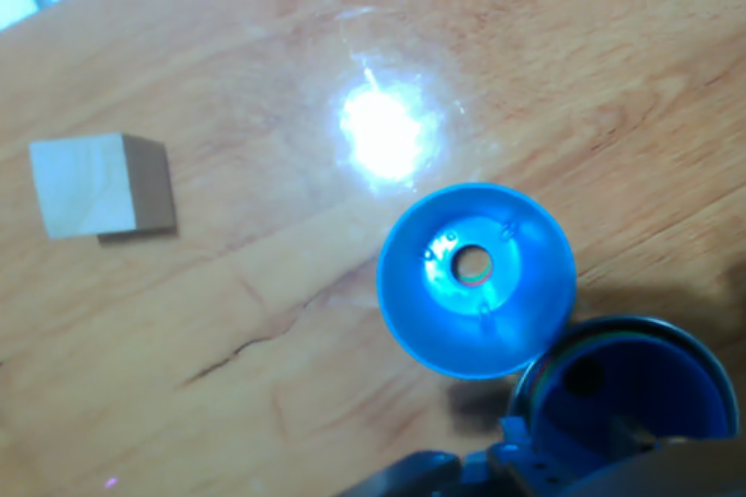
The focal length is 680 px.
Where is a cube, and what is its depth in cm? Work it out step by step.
Pixel: (103, 188)
Edges: (97, 137), (107, 233)
Span in pixels = sqrt((107 - 97)^2 + (233 - 137)^2) = 97 px
Actual span: about 4.8 cm
Distance = focal length * actual span / span in pixels = 680 * 4.8 / 97 = 33.6 cm
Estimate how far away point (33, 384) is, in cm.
40.5
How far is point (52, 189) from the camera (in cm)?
34.2
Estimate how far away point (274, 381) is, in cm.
40.7
